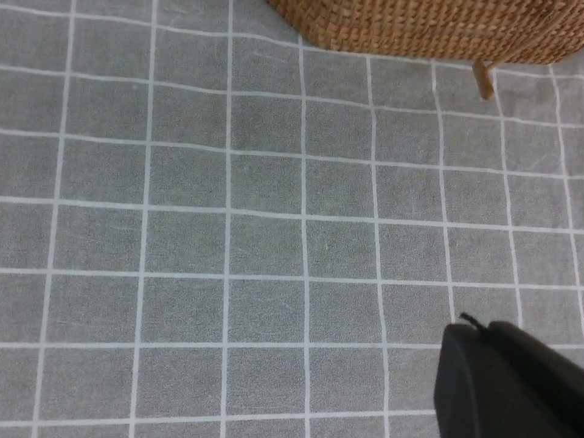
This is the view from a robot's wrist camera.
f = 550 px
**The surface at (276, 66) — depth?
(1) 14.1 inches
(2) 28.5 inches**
1

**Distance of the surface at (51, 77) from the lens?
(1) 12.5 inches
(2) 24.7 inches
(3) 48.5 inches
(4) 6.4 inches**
1

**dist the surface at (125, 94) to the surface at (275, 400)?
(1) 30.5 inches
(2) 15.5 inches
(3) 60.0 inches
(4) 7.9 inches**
4

